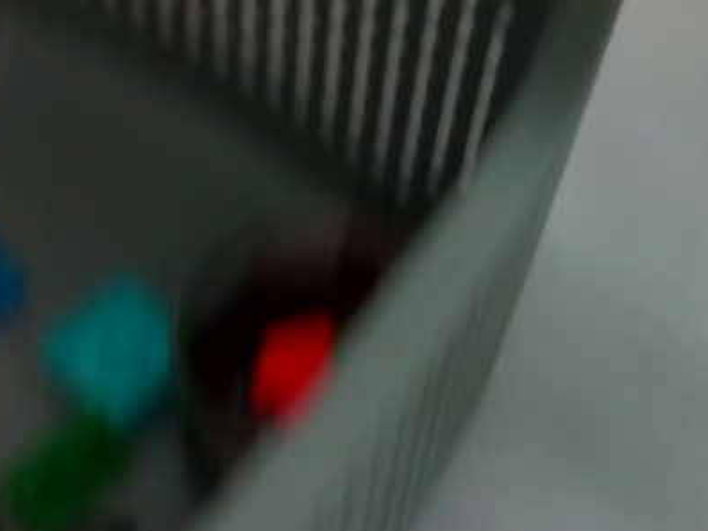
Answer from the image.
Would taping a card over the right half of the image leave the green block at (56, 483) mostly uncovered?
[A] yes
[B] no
A

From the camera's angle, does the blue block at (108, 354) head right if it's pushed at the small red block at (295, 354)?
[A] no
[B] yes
B

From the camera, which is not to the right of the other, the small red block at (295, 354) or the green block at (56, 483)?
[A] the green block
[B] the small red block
A

